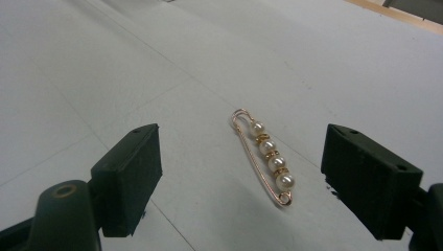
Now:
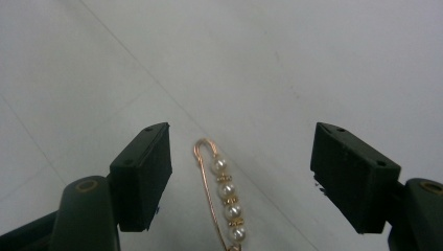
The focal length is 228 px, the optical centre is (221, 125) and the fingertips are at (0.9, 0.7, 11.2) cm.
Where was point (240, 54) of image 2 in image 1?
[258, 61]
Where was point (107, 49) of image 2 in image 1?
[147, 57]
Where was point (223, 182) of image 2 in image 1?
[263, 140]
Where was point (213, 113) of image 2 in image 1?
[243, 96]
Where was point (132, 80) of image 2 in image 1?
[170, 75]
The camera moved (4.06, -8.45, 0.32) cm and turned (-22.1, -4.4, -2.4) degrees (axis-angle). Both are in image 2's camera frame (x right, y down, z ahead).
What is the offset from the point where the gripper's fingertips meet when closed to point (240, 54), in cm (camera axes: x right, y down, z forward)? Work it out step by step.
Same point in image 1: (258, 61)
Lens distortion: small
Corrected for the turn = (258, 61) rotated by (22.1, 4.4, 2.4) degrees = (292, -52)
Disparity in y = -52 - 54 = -106 px
Pixels from centre = -52 - 125 = -177 px
Depth = (focal length · move down - pixels from centre · move ahead) / disparity = (228 · (-8.45) - (-177) · 0.32) / (-106) = (-1926.6 - (-56.64)) / (-106) = -1869.96 / (-106) = 17.6 cm
Right of the camera = (x - centre x) · depth / focal length = (240 - 221) · 17.6 / 228 = 1.5 cm
Down from the camera = (y - centre y) · depth / focal length = (54 - 125) · 17.6 / 228 = -5.5 cm
Offset = (right, down, depth) - fingertips = (1.5, -5.5, 17.6) - (0.9, 0.7, 11.2) = (0.6, -6.2, 6.4) cm
Between the fingers? no
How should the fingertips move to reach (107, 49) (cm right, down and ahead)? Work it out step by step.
Same point in image 1: (147, 57)
Lens distortion: small
Corrected for the turn = (147, 57) rotated by (22.1, 4.4, 2.4) degrees = (157, -58)
Disparity in y = -58 - 49 = -107 px
Pixels from centre = -58 - 125 = -183 px
Depth = (focal length · move down - pixels from centre · move ahead) / disparity = (228 · (-8.45) - (-183) · 0.32) / (-107) = (-1926.6 - (-58.56)) / (-107) = -1868.04 / (-107) = 17.5 cm
Right of the camera = (x - centre x) · depth / focal length = (107 - 221) · 17.5 / 228 = -8.8 cm
Down from the camera = (y - centre y) · depth / focal length = (49 - 125) · 17.5 / 228 = -5.8 cm
Offset = (right, down, depth) - fingertips = (-8.8, -5.8, 17.5) - (0.9, 0.7, 11.2) = (-9.7, -6.5, 6.3) cm
Between the fingers? no
